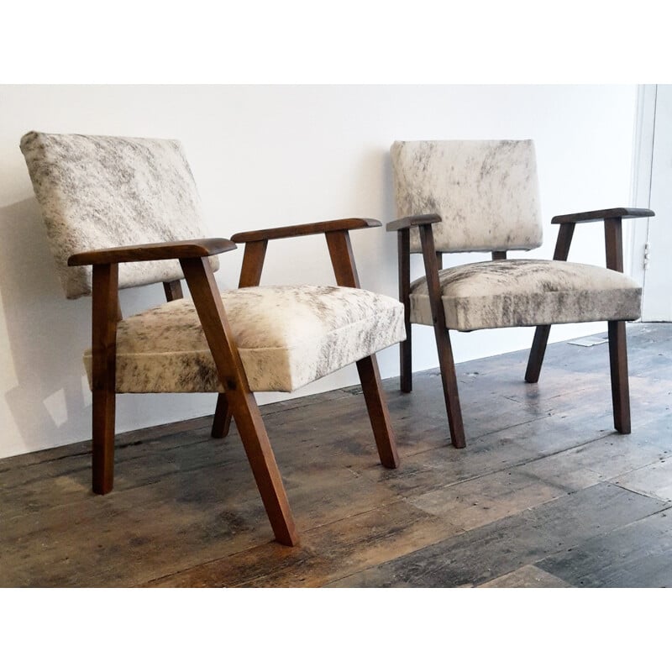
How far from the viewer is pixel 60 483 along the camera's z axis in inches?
71.4

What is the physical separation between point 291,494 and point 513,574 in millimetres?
610

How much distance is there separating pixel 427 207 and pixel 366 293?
32.8 inches

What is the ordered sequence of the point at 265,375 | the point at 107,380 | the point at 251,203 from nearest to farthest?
the point at 265,375
the point at 107,380
the point at 251,203

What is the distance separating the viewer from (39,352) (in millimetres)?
2072

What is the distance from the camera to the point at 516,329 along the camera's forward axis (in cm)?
331

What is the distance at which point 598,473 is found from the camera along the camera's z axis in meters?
1.72

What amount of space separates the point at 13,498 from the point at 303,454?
763 millimetres

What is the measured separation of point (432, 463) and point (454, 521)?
1.20ft

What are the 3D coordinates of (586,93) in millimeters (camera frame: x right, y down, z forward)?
(1238, -1196, 3367)

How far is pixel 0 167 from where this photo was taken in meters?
1.96

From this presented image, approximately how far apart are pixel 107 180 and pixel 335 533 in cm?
104

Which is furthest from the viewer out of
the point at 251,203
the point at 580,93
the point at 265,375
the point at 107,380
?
the point at 580,93

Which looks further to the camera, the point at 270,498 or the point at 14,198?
the point at 14,198

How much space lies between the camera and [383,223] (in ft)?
9.25

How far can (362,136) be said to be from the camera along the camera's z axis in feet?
8.81

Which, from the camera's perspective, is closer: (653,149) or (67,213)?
(67,213)

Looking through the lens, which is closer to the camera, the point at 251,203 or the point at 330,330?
the point at 330,330

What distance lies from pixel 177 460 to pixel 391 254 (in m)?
1.32

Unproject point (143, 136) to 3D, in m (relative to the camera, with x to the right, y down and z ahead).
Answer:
(-0.62, -0.65, 2.21)

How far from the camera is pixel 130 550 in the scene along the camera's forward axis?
1400mm

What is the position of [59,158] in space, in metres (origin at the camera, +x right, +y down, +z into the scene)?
(-0.67, -0.43, 1.64)

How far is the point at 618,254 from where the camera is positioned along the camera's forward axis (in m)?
2.05
